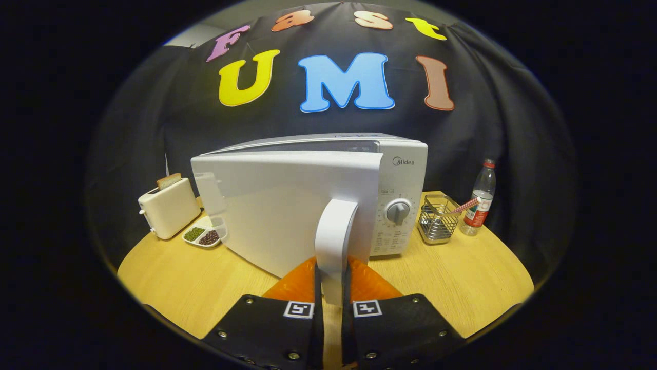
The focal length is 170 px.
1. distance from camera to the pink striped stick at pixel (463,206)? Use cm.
Roughly 26.4 cm
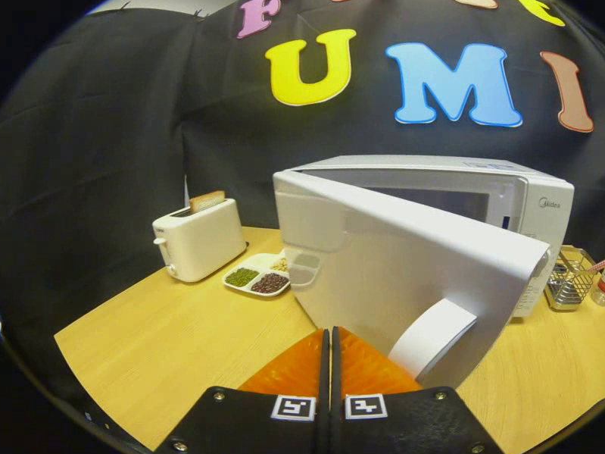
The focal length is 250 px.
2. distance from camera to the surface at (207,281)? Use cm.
Roughly 51.5 cm
